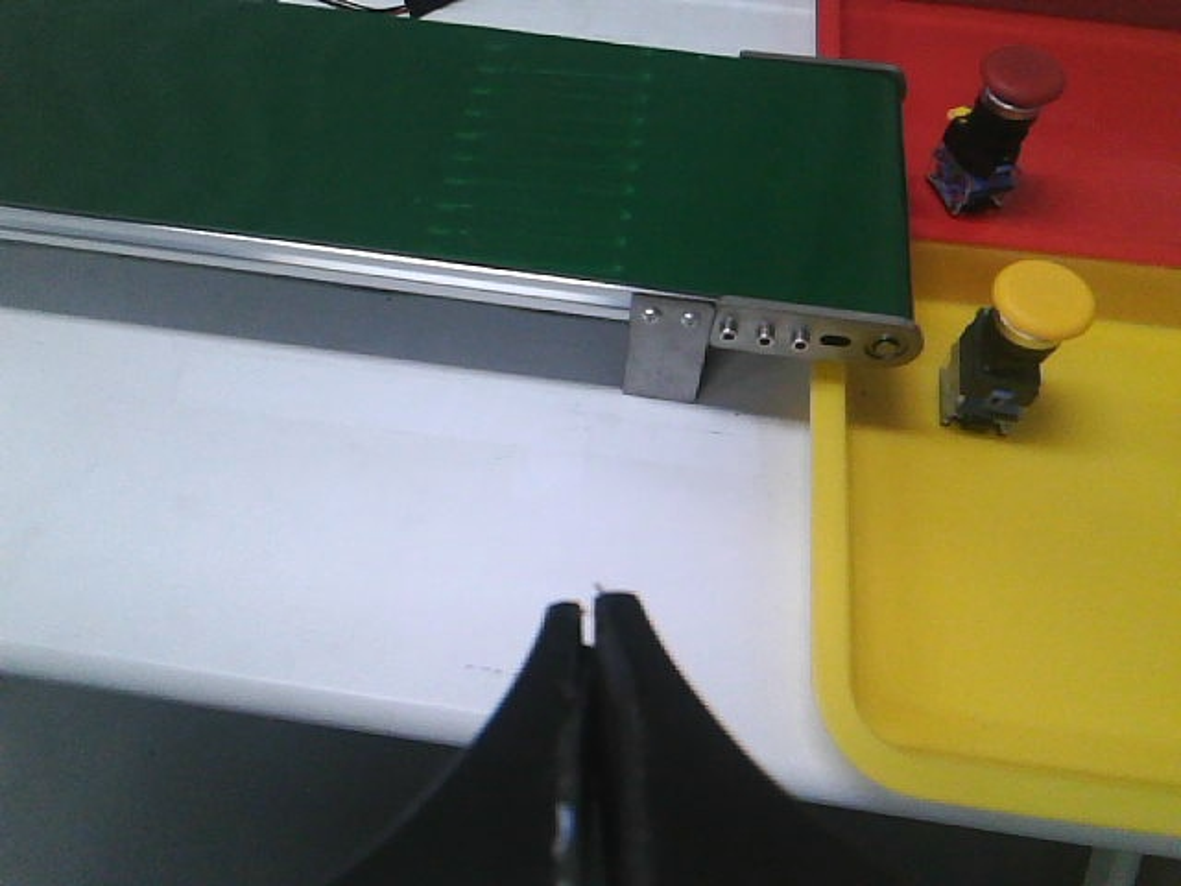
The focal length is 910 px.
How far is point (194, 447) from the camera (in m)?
0.392
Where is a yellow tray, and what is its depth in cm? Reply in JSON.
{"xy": [999, 573], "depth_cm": 36.6}
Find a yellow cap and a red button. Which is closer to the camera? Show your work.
Yellow cap: pixel (1043, 299), depth ≈ 34.6 cm
Red button: pixel (1023, 74), depth ≈ 41.6 cm
Comparison: 34.6 < 41.6
Closer: yellow cap
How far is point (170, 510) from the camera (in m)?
0.375
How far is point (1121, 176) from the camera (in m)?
0.494
